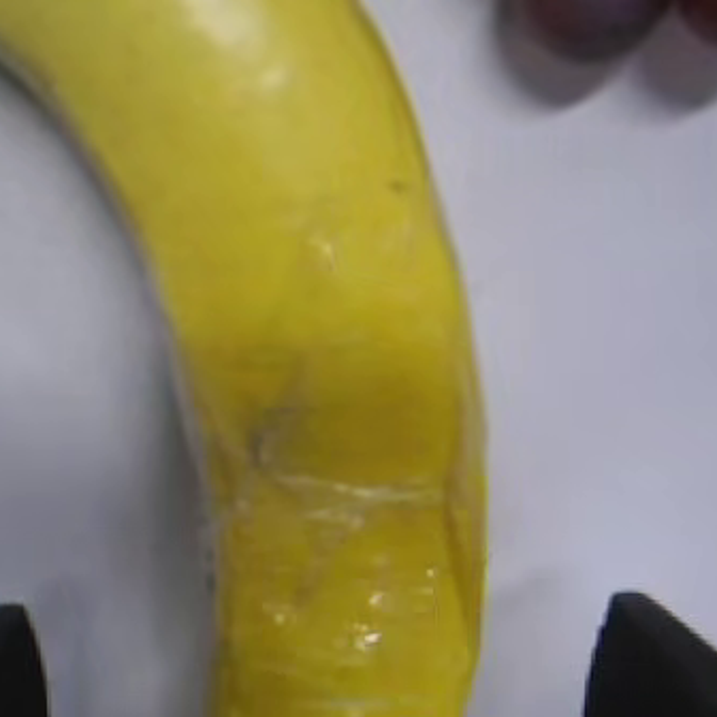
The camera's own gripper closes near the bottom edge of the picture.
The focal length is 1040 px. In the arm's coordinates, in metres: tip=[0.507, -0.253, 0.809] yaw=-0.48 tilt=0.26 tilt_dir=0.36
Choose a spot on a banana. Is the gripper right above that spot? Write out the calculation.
Banana: pixel (333, 427)
Where the gripper would land: (325, 690)
Error right in the picture ≈ -0.001 m
Error up in the picture ≈ 0.031 m
Picture right, in the arm's axes = (cos(yaw), sin(yaw)) = (cos(-0.48), sin(-0.48)) = (0.887, -0.462)
Picture up, in the arm's axes = (-sin(yaw), cos(yaw)) = (0.462, 0.887)
Move = error right × picture right + error up × picture up = -0.001 × (0.887, -0.462) + 0.031 × (0.462, 0.887) = (0.013, 0.028) m
Goal = tip + move = (0.507, -0.253) + (0.013, 0.028) = (0.520, -0.225) m
Length of the move = √(0.013² + 0.028²) = 0.031 m
Lined up (within 0.02 m)? 0.031 ≥ 0.02, so no
